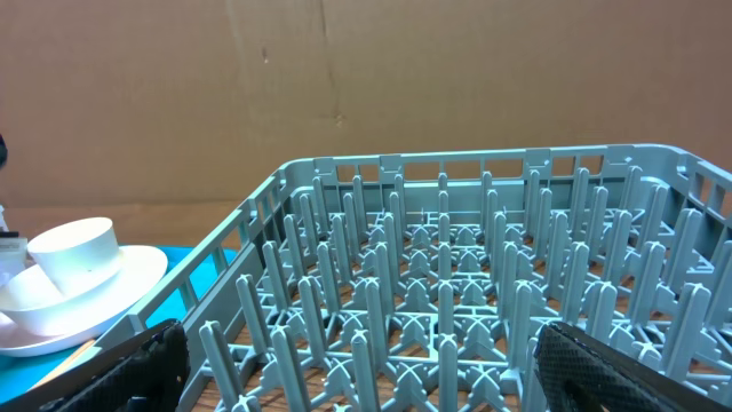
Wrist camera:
- gripper needs to line up with the white cup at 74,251 — move left or right? Format: JSON
- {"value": "left"}
- Give the horizontal direction the grey dish rack at 494,245 has to move in to be centred in the image. Format: JSON
- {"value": "left"}
- Does the gripper overshoot the white cup with its fingertips when it advances 0.2 metres in its pointing direction? Format: JSON
- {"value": false}
